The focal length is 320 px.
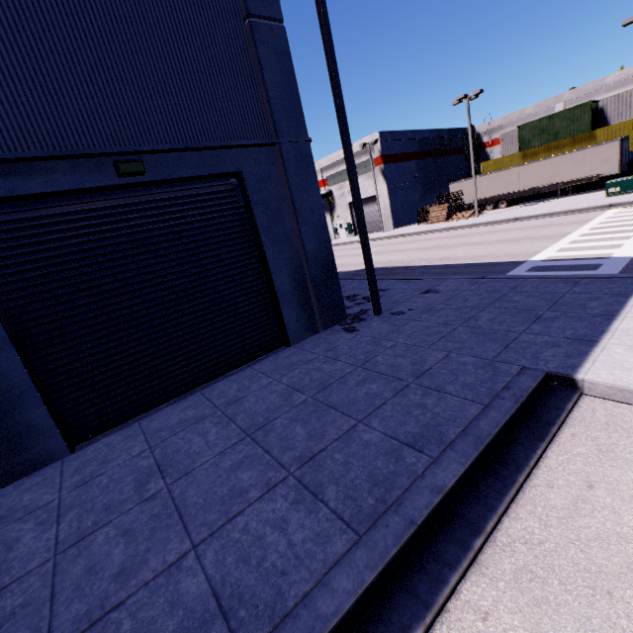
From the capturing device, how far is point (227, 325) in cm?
777

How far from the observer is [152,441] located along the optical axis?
5461 millimetres

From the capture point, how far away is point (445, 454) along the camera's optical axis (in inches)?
145

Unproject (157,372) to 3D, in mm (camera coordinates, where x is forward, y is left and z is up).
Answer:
(6902, 3462, -1219)

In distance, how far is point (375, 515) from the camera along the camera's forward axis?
10.4 feet

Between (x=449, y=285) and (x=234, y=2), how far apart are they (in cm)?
910

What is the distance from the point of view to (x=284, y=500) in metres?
3.62

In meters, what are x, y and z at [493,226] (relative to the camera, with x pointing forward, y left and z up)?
(23.20, -12.94, 6.63)

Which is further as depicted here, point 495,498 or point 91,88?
point 91,88

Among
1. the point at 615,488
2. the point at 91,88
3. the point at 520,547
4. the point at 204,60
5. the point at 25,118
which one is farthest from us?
the point at 204,60

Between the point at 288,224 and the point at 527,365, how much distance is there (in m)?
6.03

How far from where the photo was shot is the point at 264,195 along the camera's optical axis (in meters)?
7.69

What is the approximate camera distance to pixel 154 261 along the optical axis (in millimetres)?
6680

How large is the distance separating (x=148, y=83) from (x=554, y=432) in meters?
8.78

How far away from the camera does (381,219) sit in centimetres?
3747

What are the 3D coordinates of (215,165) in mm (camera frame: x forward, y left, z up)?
(6922, 2217, 3299)

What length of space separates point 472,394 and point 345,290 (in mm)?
8800

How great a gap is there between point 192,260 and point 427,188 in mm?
42481

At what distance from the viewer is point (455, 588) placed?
2.66 meters

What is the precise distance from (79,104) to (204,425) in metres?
5.97

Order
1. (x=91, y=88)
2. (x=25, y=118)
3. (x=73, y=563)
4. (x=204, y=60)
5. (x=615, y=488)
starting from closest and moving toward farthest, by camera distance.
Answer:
(x=615, y=488)
(x=73, y=563)
(x=25, y=118)
(x=91, y=88)
(x=204, y=60)

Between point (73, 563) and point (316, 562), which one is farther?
point (73, 563)

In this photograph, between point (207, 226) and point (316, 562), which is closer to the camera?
point (316, 562)
